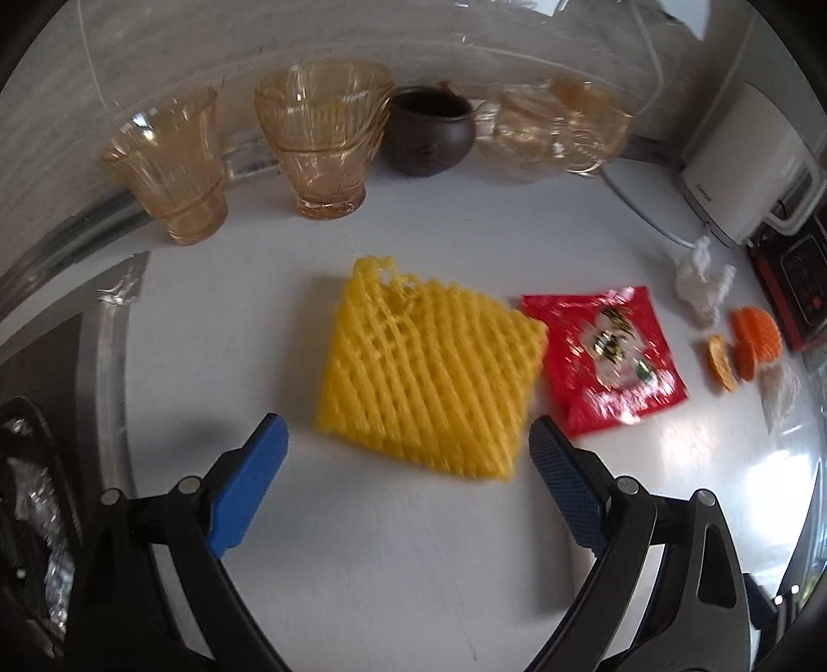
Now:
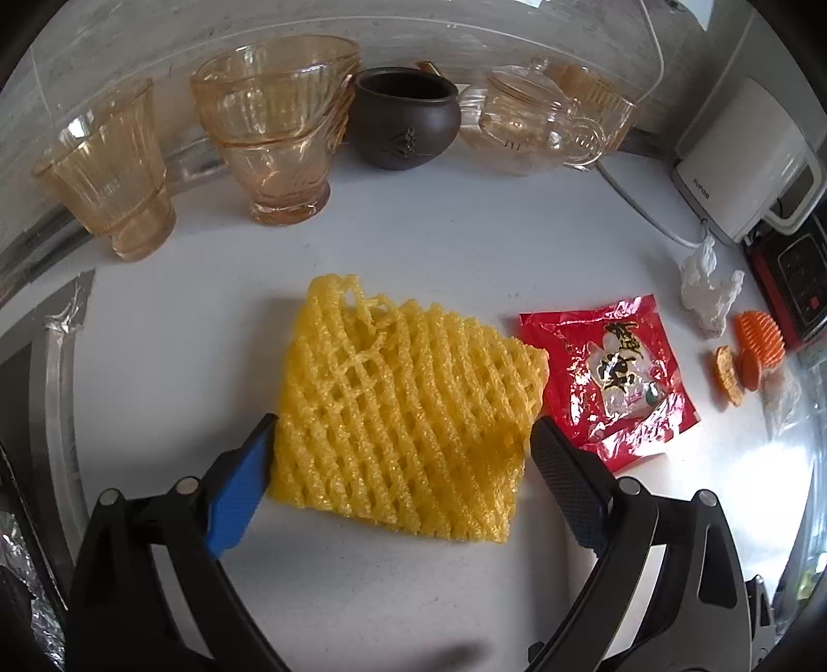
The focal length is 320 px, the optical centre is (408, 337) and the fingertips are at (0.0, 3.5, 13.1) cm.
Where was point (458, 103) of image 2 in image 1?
[474, 118]
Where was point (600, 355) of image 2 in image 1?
[594, 332]
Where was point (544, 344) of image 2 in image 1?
[543, 318]
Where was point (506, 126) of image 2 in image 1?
[515, 139]
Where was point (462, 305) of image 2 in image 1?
[475, 284]
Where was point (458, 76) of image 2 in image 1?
[474, 93]
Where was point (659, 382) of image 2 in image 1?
[650, 360]
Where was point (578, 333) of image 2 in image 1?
[574, 313]
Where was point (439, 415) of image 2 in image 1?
[456, 366]
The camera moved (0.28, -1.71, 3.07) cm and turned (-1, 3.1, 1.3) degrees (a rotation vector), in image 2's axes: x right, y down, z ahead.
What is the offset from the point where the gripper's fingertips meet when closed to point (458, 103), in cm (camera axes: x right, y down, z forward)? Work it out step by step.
Same point in image 1: (474, 118)
Lens distortion: too large to triangulate
Depth by eye ≈ 14.8 cm
Right of the camera ≈ 3.0 cm
Down from the camera ≈ -13.7 cm
From the fingertips = (right, down, depth) - fingertips = (3.0, -13.7, 14.8) - (0.0, 3.5, 13.1) = (3.0, -17.2, 1.7) cm
Would the fingertips close on that exact spot? no
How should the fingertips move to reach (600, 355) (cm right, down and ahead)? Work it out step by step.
Same point in image 1: (594, 332)
Lens distortion: too large to triangulate
Depth by eye ≈ 13.9 cm
Right of the camera ≈ 9.6 cm
Down from the camera ≈ 0.9 cm
From the fingertips = (right, down, depth) - fingertips = (9.6, 0.9, 13.9) - (0.0, 3.5, 13.1) = (9.6, -2.6, 0.8) cm
Would the fingertips close on that exact spot? no
